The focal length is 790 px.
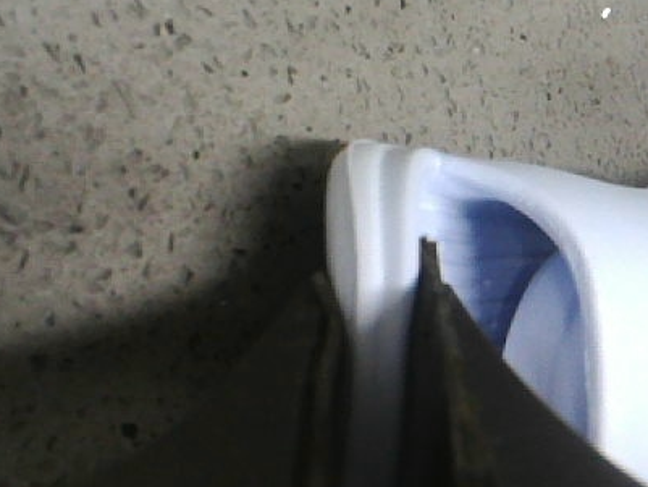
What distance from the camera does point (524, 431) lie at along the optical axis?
8.0cm

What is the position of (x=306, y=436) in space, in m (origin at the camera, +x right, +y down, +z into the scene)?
(-0.002, 0.019, 0.083)

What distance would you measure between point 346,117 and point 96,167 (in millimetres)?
55

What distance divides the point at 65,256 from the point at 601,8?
193 mm

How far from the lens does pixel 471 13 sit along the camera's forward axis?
0.623 feet

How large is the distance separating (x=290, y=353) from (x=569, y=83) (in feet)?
0.51

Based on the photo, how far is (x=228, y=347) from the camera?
5.16 inches

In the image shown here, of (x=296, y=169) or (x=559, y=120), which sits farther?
(x=559, y=120)

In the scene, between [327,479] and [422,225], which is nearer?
[327,479]

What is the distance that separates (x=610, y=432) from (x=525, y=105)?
0.288ft

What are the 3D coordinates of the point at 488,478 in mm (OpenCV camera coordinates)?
(14, 20, 71)

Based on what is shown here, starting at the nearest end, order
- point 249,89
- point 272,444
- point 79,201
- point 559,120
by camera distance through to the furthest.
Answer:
point 272,444, point 79,201, point 249,89, point 559,120

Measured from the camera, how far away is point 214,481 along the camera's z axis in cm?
6.9

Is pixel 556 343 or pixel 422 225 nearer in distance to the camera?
pixel 422 225

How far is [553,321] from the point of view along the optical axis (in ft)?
0.53

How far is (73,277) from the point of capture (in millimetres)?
115

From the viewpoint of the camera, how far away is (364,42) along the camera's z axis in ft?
0.53

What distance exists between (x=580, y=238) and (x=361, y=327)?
0.06 metres

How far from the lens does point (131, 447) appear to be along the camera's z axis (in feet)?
0.39

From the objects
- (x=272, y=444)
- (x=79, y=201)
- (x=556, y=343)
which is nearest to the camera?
(x=272, y=444)

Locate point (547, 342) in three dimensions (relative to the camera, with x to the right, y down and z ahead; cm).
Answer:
(4.6, 2.0, 16.2)

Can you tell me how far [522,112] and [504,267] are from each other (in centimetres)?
5.2

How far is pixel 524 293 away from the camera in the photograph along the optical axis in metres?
0.17
